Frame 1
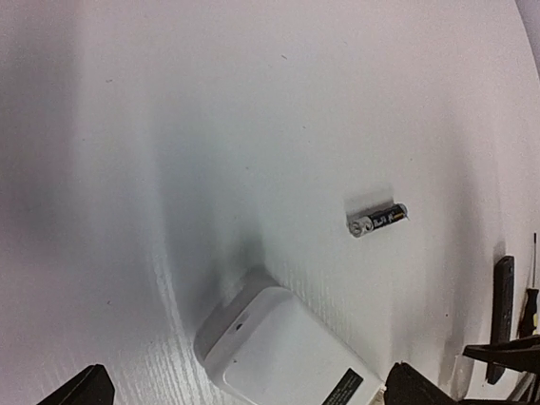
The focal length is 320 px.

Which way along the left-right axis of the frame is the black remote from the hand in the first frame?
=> right
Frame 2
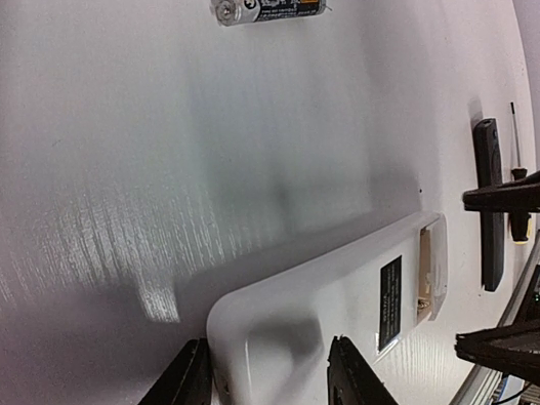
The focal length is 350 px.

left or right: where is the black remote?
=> right
